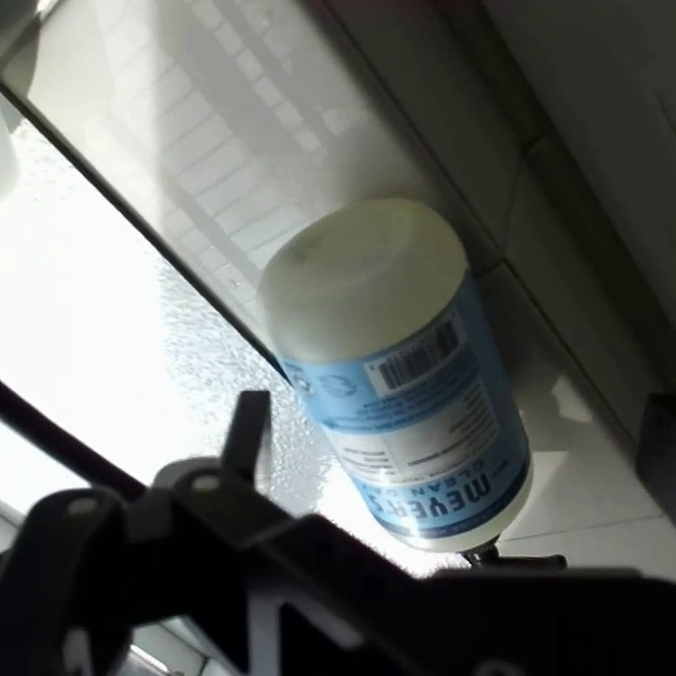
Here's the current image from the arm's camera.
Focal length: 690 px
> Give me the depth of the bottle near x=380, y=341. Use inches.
~7.5 in
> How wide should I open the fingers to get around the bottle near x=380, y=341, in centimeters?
~6.2 cm
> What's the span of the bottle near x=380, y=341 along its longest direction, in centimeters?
~12.3 cm
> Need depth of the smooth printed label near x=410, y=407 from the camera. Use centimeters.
~20.1 cm
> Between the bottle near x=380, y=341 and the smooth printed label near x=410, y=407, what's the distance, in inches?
~1.0 in
